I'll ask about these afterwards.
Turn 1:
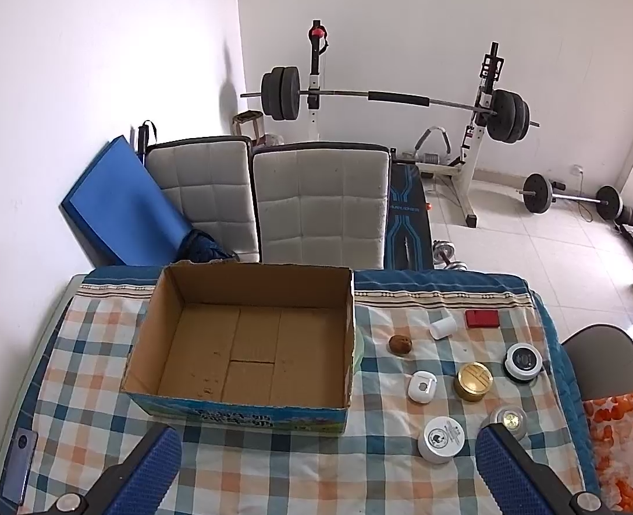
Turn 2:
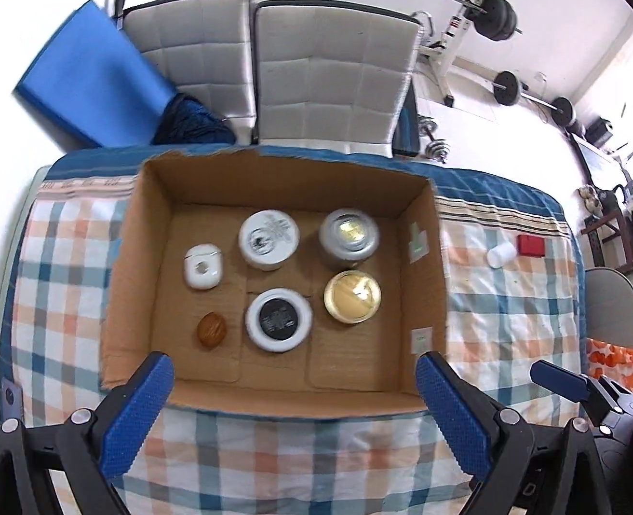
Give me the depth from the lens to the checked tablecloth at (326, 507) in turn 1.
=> roughly 41.0 centimeters
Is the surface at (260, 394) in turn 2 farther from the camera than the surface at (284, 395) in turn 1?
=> no
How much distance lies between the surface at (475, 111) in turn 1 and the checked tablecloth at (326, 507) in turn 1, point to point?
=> roughly 211.1 centimeters
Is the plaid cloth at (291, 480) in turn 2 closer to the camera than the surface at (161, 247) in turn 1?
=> yes
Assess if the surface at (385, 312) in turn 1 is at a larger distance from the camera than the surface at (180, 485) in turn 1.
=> yes
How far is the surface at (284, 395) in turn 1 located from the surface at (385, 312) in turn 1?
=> roughly 25.1 centimeters
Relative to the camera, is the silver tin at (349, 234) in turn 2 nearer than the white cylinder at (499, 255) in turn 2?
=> yes
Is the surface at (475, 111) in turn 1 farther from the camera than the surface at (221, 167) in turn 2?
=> yes
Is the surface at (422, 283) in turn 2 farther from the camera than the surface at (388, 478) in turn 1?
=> no
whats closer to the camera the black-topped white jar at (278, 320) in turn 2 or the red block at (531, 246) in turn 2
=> the black-topped white jar
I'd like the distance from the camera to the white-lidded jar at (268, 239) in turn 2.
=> roughly 34.2 centimeters
